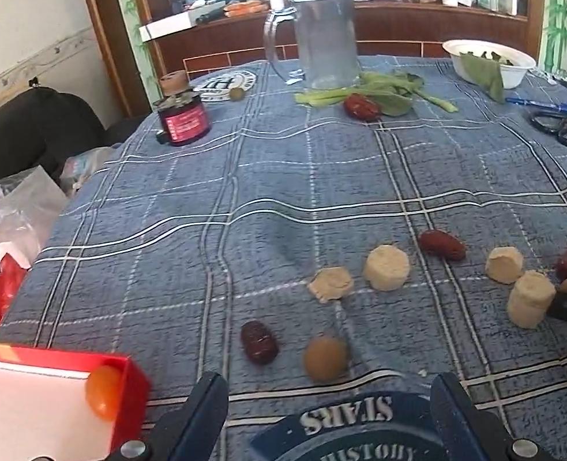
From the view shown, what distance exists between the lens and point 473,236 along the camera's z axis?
0.229 metres

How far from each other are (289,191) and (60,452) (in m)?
0.263

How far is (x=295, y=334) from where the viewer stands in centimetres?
19.8

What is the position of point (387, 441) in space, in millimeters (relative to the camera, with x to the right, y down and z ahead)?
(46, 96, 138)

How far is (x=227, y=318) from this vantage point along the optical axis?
0.709 feet

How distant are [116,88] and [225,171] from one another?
1301mm

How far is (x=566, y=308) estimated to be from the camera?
0.473ft

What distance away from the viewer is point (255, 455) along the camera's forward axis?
14.7 centimetres

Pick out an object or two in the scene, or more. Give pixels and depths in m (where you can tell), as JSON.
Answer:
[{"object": "orange", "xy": [105, 390], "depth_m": 0.159}, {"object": "glass pitcher", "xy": [325, 41]}, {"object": "dark date", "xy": [259, 341], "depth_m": 0.186}, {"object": "red jar", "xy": [183, 122], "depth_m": 0.417}]

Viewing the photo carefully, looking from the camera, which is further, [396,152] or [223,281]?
[396,152]

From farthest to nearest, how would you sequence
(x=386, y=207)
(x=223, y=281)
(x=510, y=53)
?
(x=510, y=53) → (x=386, y=207) → (x=223, y=281)

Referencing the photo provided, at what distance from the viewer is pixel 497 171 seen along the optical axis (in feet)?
0.927

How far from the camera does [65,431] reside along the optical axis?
162 mm

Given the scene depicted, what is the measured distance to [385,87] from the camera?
0.437m

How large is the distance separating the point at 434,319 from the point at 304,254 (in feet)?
0.324

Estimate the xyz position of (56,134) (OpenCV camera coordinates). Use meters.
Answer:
(-0.789, -0.357, 1.023)

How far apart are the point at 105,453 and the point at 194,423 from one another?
0.129m

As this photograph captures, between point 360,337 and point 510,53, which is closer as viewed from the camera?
point 360,337
